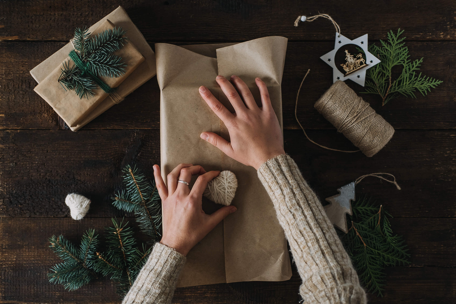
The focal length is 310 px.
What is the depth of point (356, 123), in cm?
55.9
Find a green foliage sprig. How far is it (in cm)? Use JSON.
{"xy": [116, 241], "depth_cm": 56.1}
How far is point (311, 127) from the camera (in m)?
0.60
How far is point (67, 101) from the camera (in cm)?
54.7
